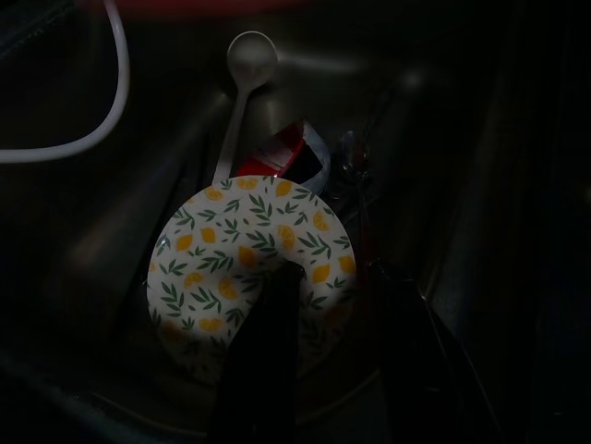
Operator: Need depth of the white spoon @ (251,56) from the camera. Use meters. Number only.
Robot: 0.516
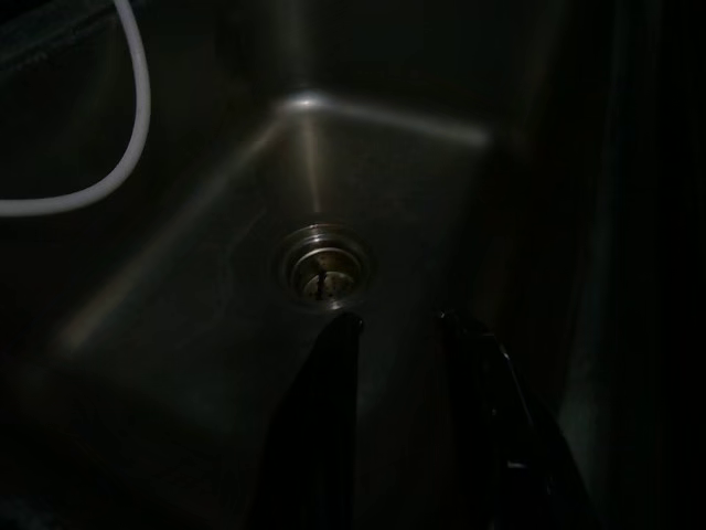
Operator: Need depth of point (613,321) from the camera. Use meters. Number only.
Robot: 0.148
